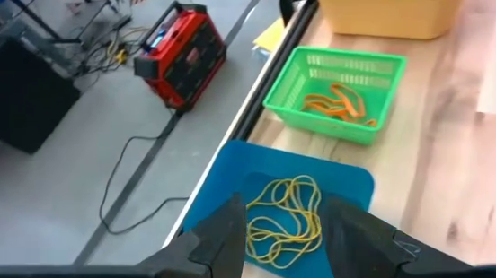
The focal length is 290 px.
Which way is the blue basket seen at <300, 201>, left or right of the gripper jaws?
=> right
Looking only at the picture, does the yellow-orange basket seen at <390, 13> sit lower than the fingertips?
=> no
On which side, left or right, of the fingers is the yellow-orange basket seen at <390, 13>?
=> right
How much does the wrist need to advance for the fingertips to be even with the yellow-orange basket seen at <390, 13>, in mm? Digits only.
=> 342
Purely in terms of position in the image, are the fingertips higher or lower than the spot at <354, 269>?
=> higher
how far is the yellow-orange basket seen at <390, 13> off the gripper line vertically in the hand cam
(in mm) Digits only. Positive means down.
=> -103
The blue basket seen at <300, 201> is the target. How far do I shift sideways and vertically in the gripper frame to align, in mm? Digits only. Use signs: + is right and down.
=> (42, 122)
